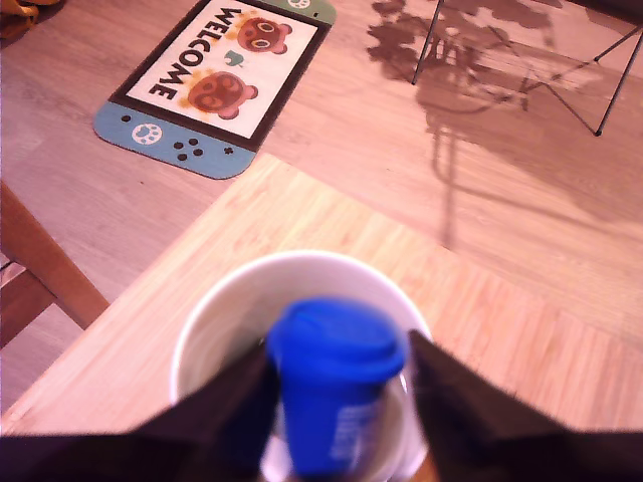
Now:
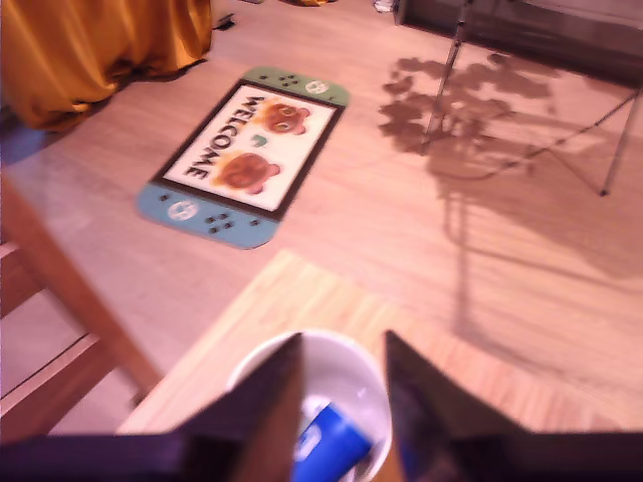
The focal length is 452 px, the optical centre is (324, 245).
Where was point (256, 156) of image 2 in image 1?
[231, 75]
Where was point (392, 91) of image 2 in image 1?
[382, 11]
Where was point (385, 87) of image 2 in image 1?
[375, 6]
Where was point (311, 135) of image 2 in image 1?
[293, 55]
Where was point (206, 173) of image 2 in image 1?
[175, 92]
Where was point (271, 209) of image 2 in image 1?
[247, 136]
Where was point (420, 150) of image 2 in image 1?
[411, 78]
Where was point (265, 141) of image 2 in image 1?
[241, 59]
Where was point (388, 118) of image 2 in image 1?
[377, 41]
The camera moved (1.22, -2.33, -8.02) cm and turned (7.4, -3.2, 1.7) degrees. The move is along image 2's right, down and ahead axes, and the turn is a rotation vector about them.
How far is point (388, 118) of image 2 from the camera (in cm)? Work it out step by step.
Same point in image 1: (377, 41)
Lens distortion: small
With the camera's turn undone = (377, 41) rotated by (-7.4, 3.2, -1.7) degrees = (395, 105)
Disparity in y = 105 - 118 = -13 px
Pixels from centre = 105 - 245 = -140 px
Depth = (focal length * move down - pixels from centre * move ahead) / disparity = (452 * (-2.33) - (-140) * (-8.02)) / (-13) = (-1053.16 - 1122.8) / (-13) = -2175.96 / (-13) = 167.4 cm
